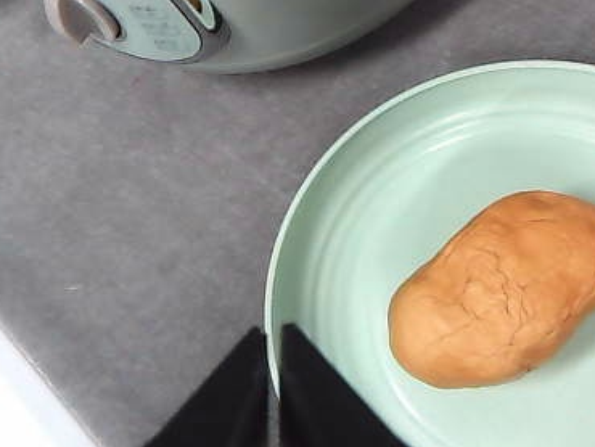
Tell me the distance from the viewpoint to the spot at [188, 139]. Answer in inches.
Estimated at 14.9 inches.

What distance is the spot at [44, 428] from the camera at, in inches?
It's about 14.0 inches away.

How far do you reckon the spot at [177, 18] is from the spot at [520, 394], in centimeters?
Straight line: 20.2 centimeters.

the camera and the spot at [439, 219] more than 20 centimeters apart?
yes

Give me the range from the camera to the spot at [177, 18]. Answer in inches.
It's 11.6 inches away.

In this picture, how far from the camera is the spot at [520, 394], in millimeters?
Depth: 289 millimeters.

